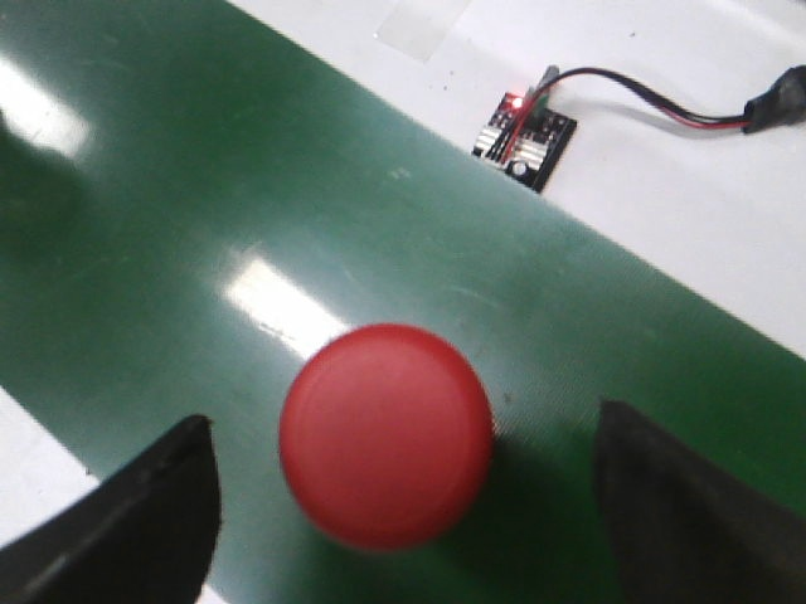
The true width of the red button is 4.0 cm.
